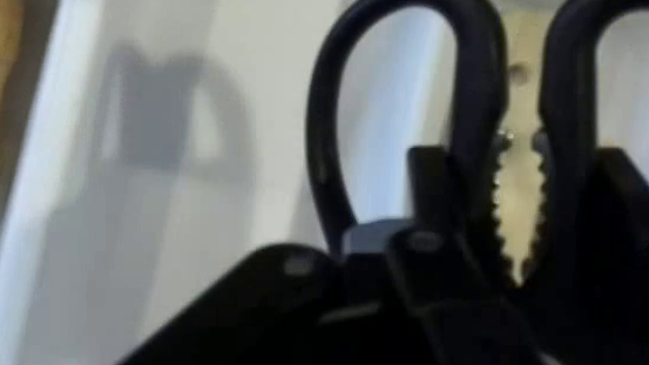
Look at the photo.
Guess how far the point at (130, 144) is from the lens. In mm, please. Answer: 269mm
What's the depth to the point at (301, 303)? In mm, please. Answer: 114mm
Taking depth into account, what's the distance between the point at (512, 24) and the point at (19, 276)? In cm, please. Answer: 17.3cm
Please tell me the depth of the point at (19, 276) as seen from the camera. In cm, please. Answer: 23.4cm
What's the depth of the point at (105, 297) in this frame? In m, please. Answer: 0.271m
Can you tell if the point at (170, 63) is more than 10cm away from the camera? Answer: yes
